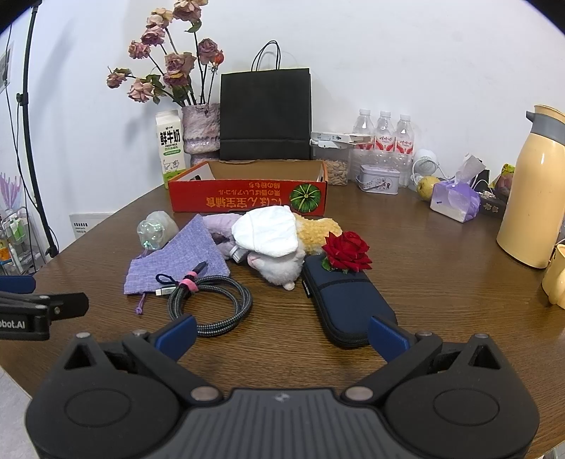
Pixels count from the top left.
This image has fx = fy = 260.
Find the distance between the white cloth near (x=268, y=231) and the camera. [inches] Number only. Answer: 12.0
distance camera the navy case near (x=346, y=304)
[inches] Number only. Answer: 9.7
Please report the distance between the lens and point (x=462, y=296). [inches] Number only. Answer: 11.1
Is the distance from the camera to point (x=309, y=348) greater than the distance to point (x=267, y=279)? Answer: No.
Determine whether point (x=192, y=325) is positioned farther from the camera than point (x=235, y=144). Answer: No.
How far back from the lens is point (x=363, y=189), in inches? Number only. Answer: 25.8
Tell me how far it is between the navy case near (x=346, y=304) and the white cloth near (x=268, y=231). [inches] Number only. Answer: 4.9
